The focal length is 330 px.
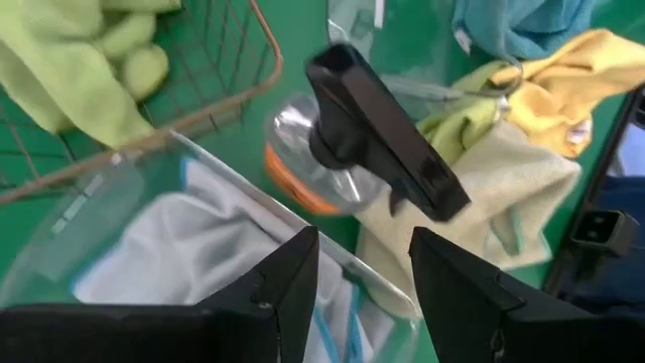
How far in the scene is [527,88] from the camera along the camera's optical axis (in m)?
0.347

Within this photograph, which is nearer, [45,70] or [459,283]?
[459,283]

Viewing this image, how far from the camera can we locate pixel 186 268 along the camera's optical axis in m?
0.251

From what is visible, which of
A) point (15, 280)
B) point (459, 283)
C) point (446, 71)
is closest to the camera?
point (459, 283)

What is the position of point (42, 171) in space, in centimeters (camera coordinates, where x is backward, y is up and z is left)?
(-29.1, 1.1, 25.5)

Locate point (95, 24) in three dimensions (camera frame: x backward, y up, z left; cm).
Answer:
(-24.2, 12.0, 17.3)

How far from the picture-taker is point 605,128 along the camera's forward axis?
41.6 centimetres

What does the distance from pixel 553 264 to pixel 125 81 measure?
492 millimetres

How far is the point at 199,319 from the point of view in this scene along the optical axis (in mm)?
35

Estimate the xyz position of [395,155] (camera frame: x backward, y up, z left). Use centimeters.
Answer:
(-11.8, 1.0, -2.5)

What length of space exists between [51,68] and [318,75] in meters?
0.217

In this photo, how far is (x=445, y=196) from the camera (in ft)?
0.387

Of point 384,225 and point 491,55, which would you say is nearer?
point 384,225

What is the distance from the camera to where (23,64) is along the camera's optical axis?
24.2cm

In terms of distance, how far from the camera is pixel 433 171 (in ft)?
0.386

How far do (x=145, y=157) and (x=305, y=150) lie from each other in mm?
197

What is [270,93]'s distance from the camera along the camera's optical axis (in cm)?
34.0

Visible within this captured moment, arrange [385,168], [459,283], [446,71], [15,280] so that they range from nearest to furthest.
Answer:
[459,283], [385,168], [15,280], [446,71]

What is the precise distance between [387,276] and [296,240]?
21.6 cm

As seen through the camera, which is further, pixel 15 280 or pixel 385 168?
pixel 15 280

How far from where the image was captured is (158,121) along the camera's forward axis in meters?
0.315

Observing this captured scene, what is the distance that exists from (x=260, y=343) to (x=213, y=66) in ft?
1.095

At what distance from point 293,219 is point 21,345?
0.220m
